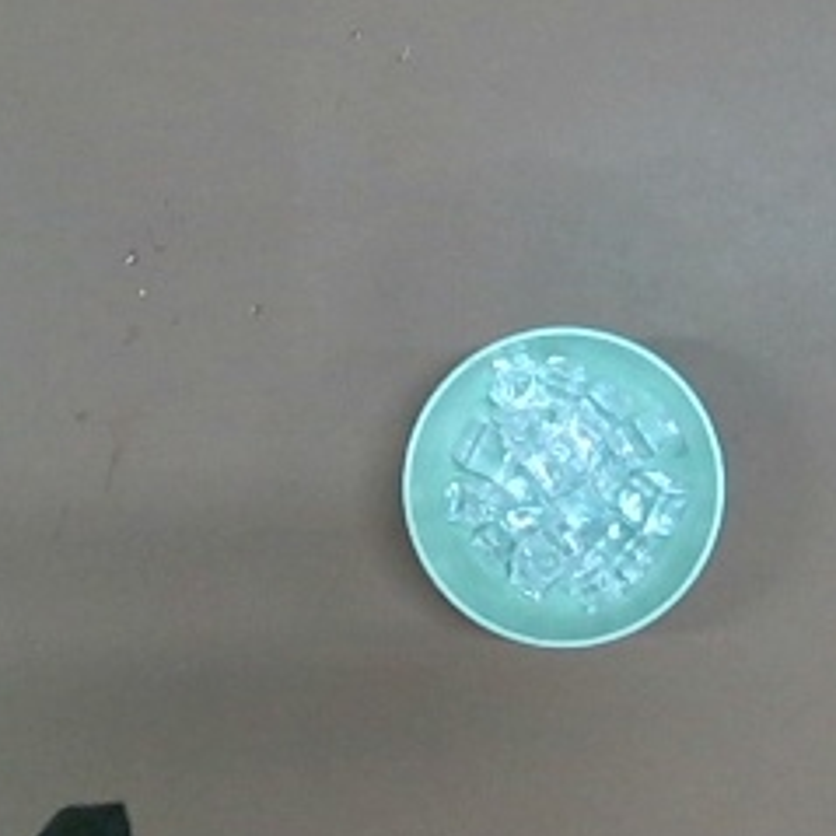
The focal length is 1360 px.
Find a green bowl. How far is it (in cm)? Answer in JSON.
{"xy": [634, 428], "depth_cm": 59.9}
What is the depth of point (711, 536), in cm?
57.6
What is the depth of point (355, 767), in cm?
62.1
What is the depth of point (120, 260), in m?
0.619
